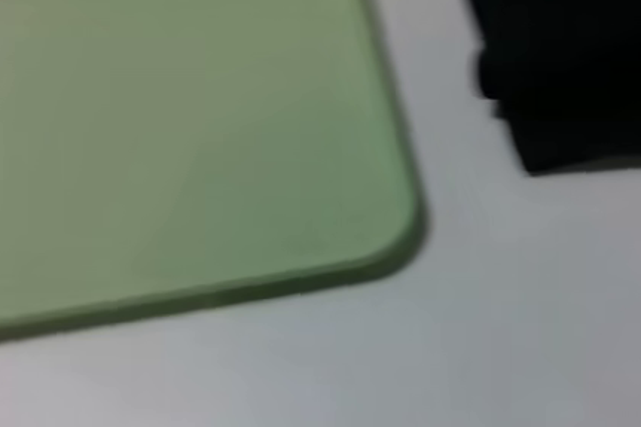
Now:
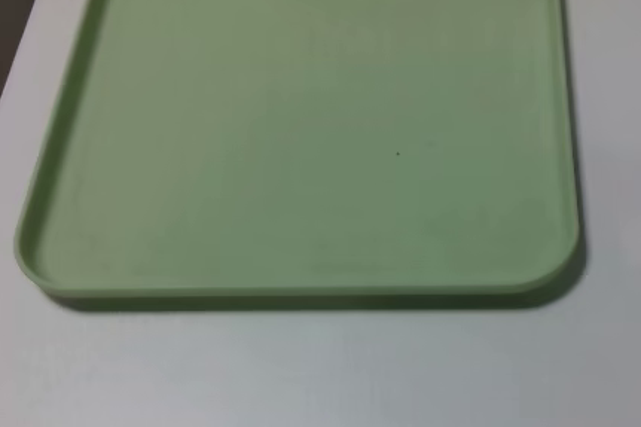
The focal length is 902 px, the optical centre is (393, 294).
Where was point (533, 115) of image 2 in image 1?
[354, 82]
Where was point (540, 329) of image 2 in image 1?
[394, 298]
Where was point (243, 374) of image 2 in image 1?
[95, 398]
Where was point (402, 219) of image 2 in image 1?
[238, 208]
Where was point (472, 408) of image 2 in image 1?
[338, 389]
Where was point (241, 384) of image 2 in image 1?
[95, 409]
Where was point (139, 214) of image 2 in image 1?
out of view
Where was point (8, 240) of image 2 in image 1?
out of view
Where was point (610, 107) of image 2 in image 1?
[429, 63]
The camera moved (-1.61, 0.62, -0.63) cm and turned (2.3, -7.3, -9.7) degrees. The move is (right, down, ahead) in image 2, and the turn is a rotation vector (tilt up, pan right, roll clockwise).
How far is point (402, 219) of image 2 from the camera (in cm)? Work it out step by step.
In image 1: (238, 208)
Lens distortion: small
With the camera's turn undone = (238, 208) rotated by (-2.3, 7.3, 9.7) degrees = (368, 230)
Disparity in x = 368 - 402 = -34 px
Pixels from centre = 368 - 393 = -25 px
Depth = (focal length * move right - pixels from centre * move ahead) / disparity = (902 * (-1.61) - (-25) * (-0.63)) / (-34) = (-1452.22 - 15.75) / (-34) = -1467.97 / (-34) = 43.2 cm
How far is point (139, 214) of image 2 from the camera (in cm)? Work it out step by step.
In image 1: out of view, so can't triangulate
Depth ~ 45.2 cm
